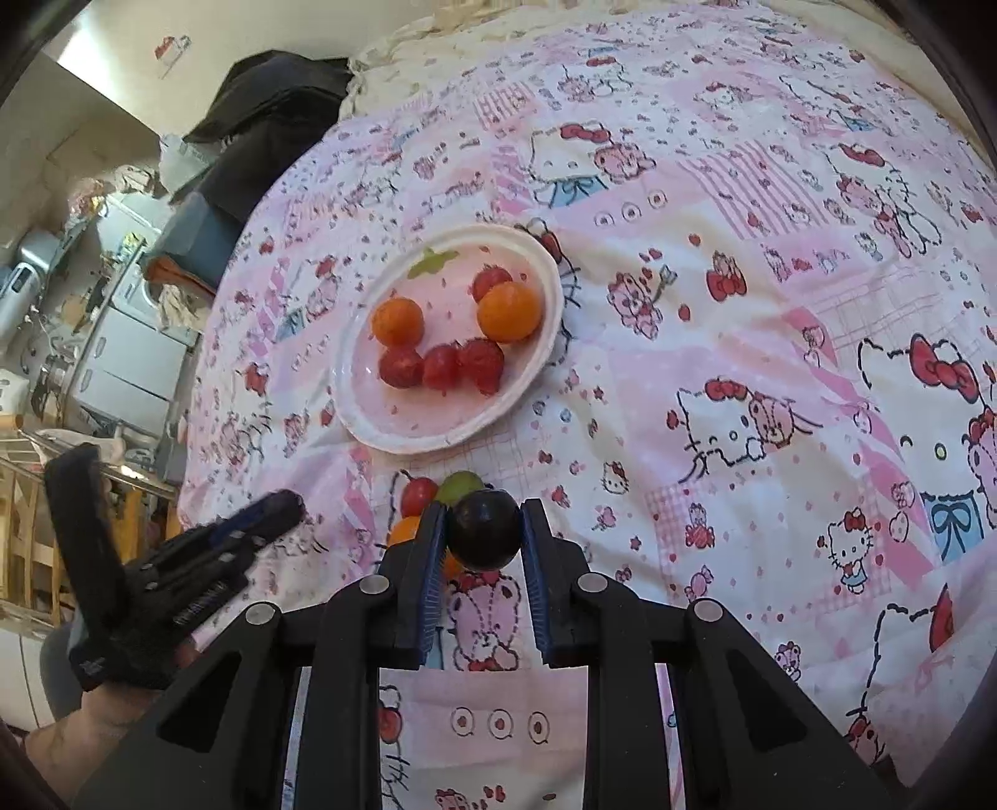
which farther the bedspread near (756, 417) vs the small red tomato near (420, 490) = small red tomato
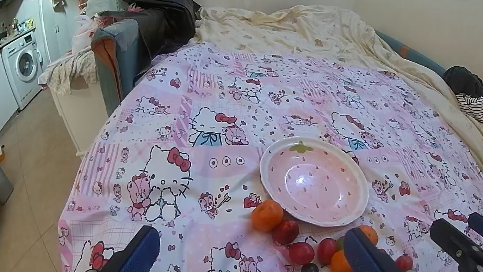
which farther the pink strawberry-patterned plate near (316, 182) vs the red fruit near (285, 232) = pink strawberry-patterned plate
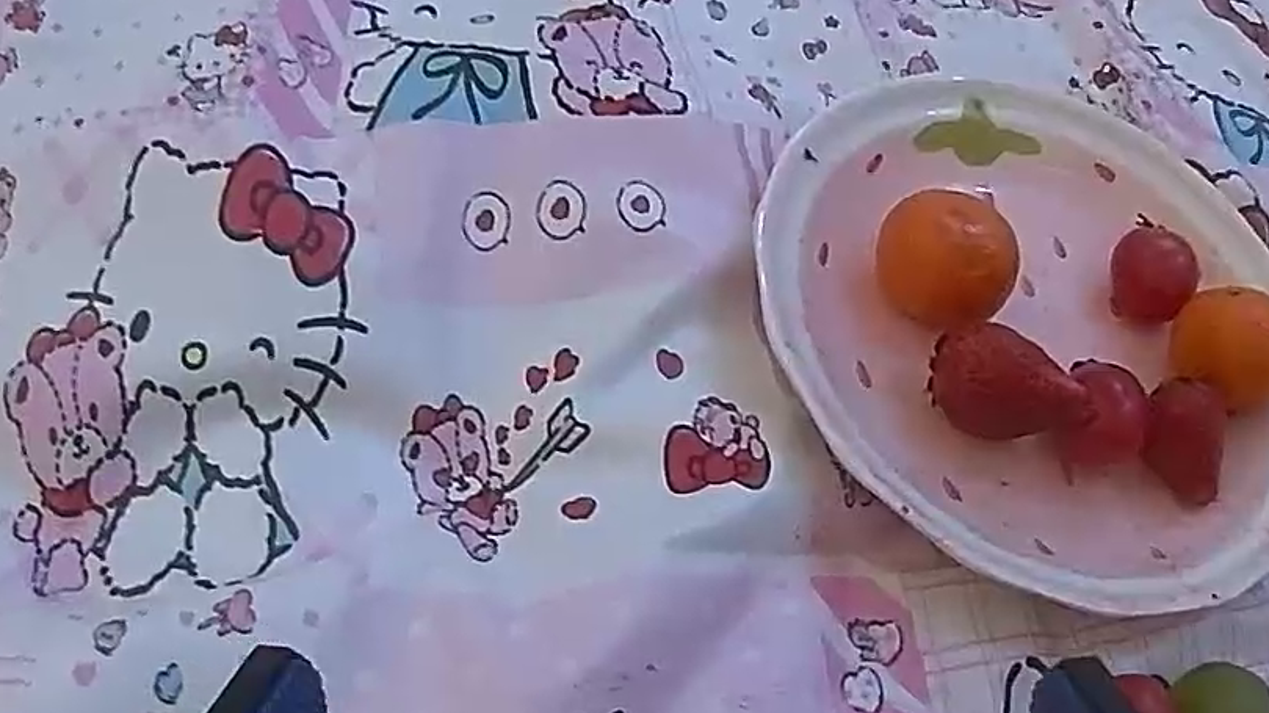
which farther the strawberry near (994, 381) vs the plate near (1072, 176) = plate
